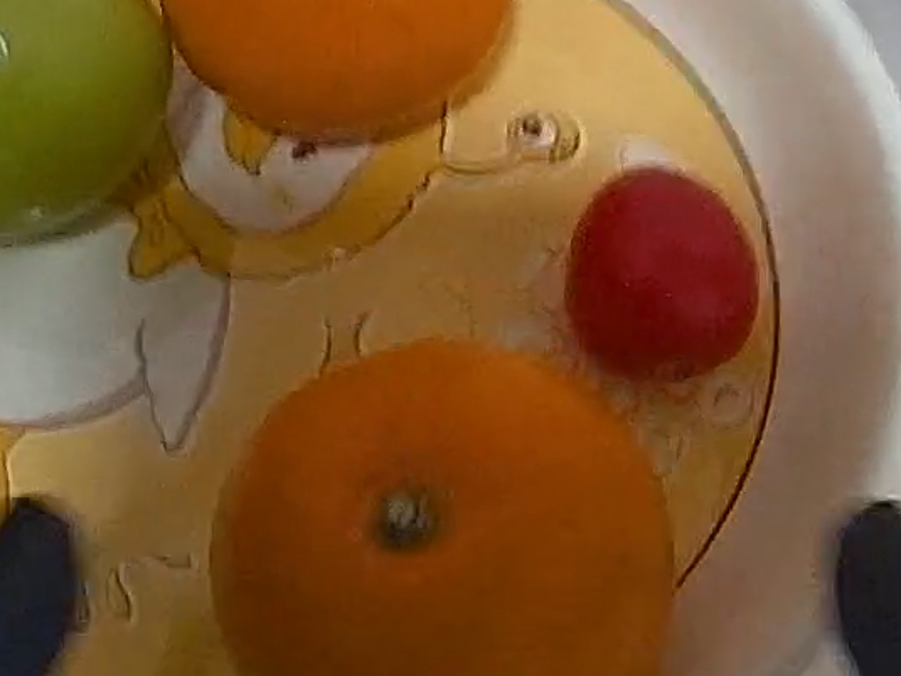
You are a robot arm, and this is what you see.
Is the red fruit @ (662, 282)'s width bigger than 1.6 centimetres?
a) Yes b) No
a) Yes
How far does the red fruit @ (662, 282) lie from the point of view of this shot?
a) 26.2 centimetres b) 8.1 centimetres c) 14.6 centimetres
c) 14.6 centimetres
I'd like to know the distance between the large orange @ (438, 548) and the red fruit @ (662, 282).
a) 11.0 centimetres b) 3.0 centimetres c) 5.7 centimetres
c) 5.7 centimetres
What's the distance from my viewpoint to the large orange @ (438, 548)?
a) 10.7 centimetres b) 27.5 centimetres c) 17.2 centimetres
a) 10.7 centimetres
